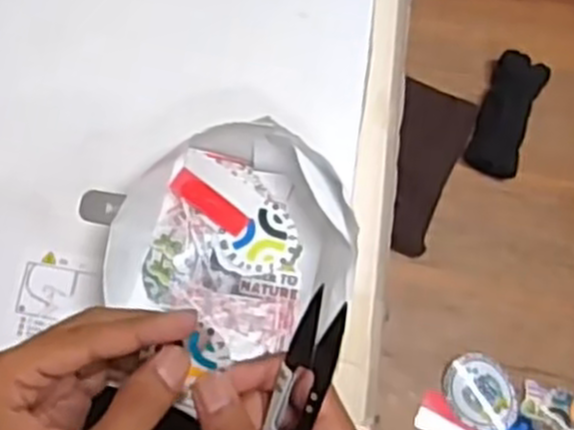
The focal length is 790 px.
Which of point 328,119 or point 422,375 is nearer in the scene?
point 328,119

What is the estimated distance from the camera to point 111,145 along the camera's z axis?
0.59 m

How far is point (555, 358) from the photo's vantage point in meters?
0.77

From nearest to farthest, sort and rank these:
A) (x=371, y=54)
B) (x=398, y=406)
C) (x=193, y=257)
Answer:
(x=193, y=257) → (x=371, y=54) → (x=398, y=406)

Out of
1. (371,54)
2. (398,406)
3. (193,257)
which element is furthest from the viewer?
(398,406)

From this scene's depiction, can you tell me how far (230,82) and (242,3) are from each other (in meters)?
0.07

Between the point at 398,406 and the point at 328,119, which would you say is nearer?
the point at 328,119

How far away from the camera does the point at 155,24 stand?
616 millimetres

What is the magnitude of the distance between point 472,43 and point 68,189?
47.2cm

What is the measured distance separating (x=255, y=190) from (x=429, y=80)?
0.30 metres

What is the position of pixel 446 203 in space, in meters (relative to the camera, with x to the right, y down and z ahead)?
(0.148, -0.015, 0.791)

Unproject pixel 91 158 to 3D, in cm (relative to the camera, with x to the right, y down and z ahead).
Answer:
(-14.8, -4.3, 58.2)

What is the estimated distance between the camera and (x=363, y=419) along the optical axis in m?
0.58

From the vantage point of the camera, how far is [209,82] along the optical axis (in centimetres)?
61.0

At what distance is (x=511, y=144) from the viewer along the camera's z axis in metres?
0.80

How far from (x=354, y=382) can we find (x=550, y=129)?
0.38 metres

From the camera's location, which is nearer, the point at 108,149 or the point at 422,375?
the point at 108,149

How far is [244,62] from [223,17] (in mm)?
43

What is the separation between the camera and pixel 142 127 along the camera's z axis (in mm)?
592

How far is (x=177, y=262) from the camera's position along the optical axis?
22.20 inches

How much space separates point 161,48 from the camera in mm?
611

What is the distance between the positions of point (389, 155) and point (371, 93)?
5.0 centimetres

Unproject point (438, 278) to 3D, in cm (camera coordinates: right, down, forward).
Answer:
(13.4, 5.4, 76.8)
